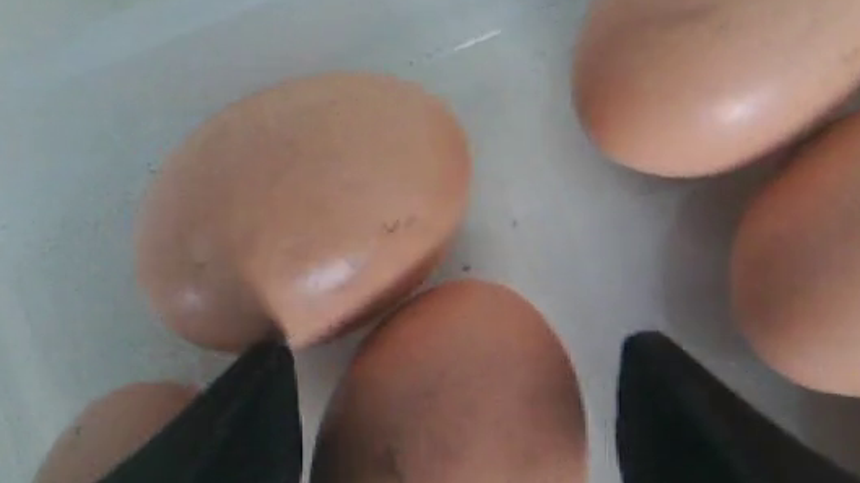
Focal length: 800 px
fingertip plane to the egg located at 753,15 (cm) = 2.7
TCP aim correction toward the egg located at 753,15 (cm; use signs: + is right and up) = [+4.7, +5.3]
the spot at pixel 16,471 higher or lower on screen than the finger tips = lower
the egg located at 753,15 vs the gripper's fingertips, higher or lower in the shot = higher
